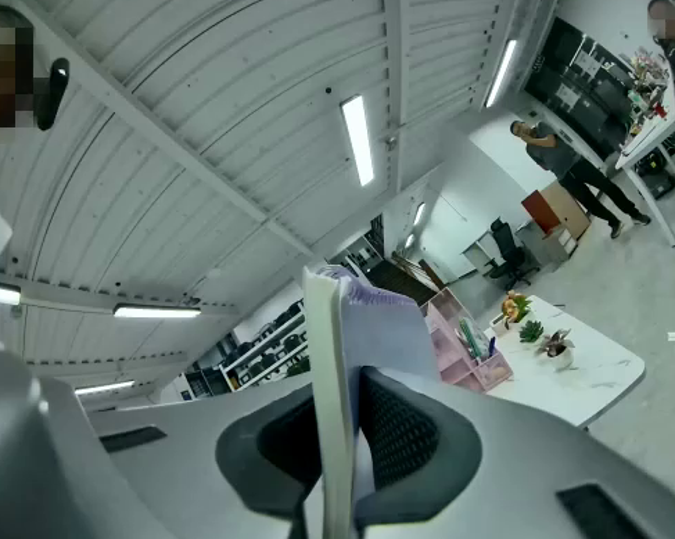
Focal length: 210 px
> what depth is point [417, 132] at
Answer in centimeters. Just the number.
274.2
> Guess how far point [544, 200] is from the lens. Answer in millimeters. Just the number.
2062
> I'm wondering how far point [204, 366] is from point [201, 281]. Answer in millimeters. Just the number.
5776
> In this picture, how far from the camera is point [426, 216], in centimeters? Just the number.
515.8
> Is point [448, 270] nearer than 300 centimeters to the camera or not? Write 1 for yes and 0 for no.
0
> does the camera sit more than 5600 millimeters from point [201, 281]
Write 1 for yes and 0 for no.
0
